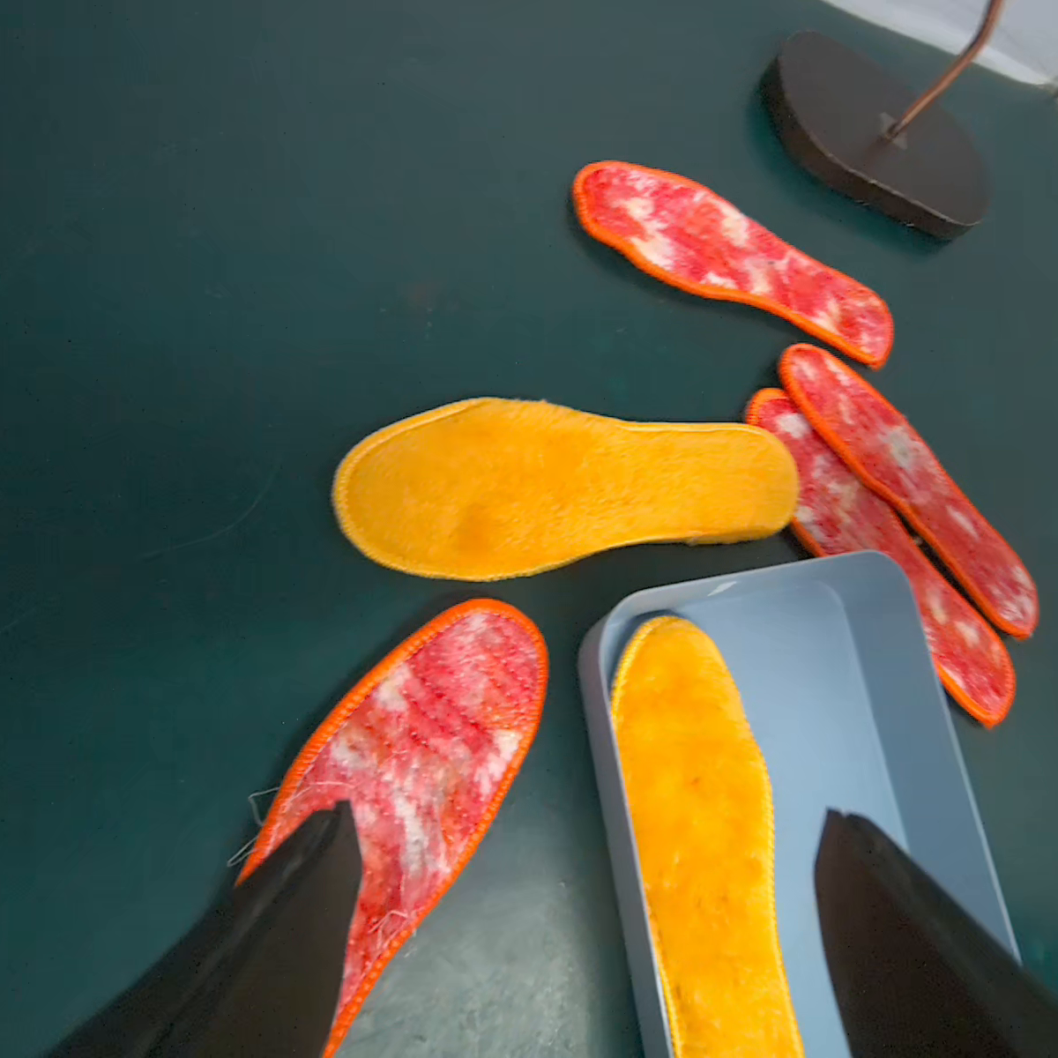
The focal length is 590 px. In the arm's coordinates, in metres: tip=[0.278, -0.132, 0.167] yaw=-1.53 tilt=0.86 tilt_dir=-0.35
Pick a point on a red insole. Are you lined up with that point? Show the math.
Red insole: at (420, 747)
Going straight down, the gripper lands at: (430, 770)
Gap right in the picture ≈ -0.005 m
Gap up in the picture ≈ 0.008 m
Picture right, in the arm's axes = (cos(yaw), sin(yaw)) = (cos(-1.53), sin(-1.53)) = (0.041, -0.999)
Picture up, in the arm's axes = (-sin(yaw), cos(yaw)) = (0.999, 0.041)
Move = gap right * picture right + gap up * picture up = -0.005 * (0.041, -0.999) + 0.008 * (0.999, 0.041) = (0.008, 0.005) m
Target = tip + move = (0.278, -0.132) + (0.008, 0.005) = (0.286, -0.127) m
Length of the move = sqrt(0.008^2 + 0.005^2) = 0.009 m
Lined up (within 0.02 m)? 0.009 < 0.02, so yes
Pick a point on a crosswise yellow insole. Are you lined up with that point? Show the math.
Crosswise yellow insole: at (697, 784)
Going straight down, the gripper lands at: (430, 770)
Gap right in the picture ≈ 0.117 m
Gap up in the picture ≈ -0.010 m
Picture right, in the arm's axes = (cos(yaw), sin(yaw)) = (cos(-1.53), sin(-1.53)) = (0.041, -0.999)
Picture up, in the arm's axes = (-sin(yaw), cos(yaw)) = (0.999, 0.041)
Move = gap right * picture right + gap up * picture up = 0.117 * (0.041, -0.999) + (-0.010) * (0.999, 0.041) = (-0.005, -0.117) m
Target = tip + move = (0.278, -0.132) + (-0.005, -0.117) = (0.273, -0.249) m
Length of the move = sqrt((-0.005)^2 + (-0.117)^2) = 0.117 m
Lined up (within 0.02 m)? 0.117 >= 0.02, so no
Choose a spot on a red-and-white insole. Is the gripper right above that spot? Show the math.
Red-and-white insole: at (691, 240)
Going straight down, the gripper lands at: (430, 770)
Gap right in the picture ≈ 0.132 m
Gap up in the picture ≈ 0.273 m
Picture right, in the arm's axes = (cos(yaw), sin(yaw)) = (cos(-1.53), sin(-1.53)) = (0.041, -0.999)
Picture up, in the arm's axes = (-sin(yaw), cos(yaw)) = (0.999, 0.041)
Move = gap right * picture right + gap up * picture up = 0.132 * (0.041, -0.999) + 0.273 * (0.999, 0.041) = (0.278, -0.121) m
Target = tip + move = (0.278, -0.132) + (0.278, -0.121) = (0.556, -0.253) m
Length of the move = sqrt(0.278^2 + (-0.121)^2) = 0.303 m
Lined up (within 0.02 m)? 0.303 >= 0.02, so no
